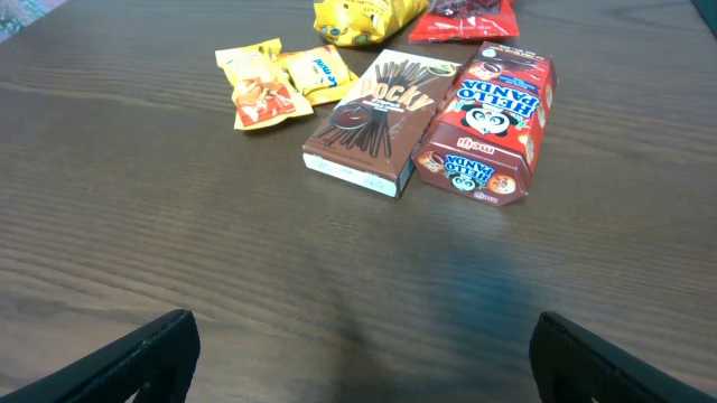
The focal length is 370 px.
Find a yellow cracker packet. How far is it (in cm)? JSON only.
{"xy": [354, 22], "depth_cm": 35.6}
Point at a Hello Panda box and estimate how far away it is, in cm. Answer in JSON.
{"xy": [476, 152], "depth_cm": 23.5}
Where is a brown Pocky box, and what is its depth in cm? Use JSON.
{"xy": [360, 146], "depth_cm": 26.3}
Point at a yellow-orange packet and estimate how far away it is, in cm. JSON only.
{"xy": [325, 78], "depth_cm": 32.1}
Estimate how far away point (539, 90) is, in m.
0.270
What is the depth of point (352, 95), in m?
0.298
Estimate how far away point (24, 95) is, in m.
0.367
